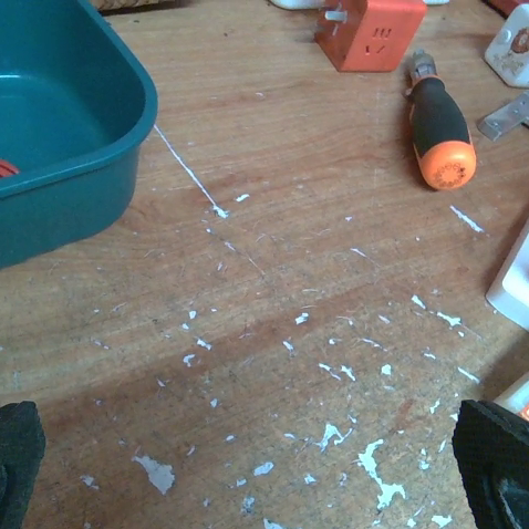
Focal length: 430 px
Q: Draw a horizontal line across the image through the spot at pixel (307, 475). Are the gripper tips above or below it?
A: above
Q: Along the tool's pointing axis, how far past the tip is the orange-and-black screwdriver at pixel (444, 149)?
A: around 21.2 cm
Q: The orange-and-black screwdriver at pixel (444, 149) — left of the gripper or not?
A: no
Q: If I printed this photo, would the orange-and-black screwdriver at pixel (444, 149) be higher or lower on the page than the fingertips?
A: higher
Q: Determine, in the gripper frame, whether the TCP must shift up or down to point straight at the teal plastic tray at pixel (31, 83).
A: up
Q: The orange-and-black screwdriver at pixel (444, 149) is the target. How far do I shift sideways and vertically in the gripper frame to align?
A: right 12.6 cm / up 2.3 cm
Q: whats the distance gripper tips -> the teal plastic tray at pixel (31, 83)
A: around 26.9 cm
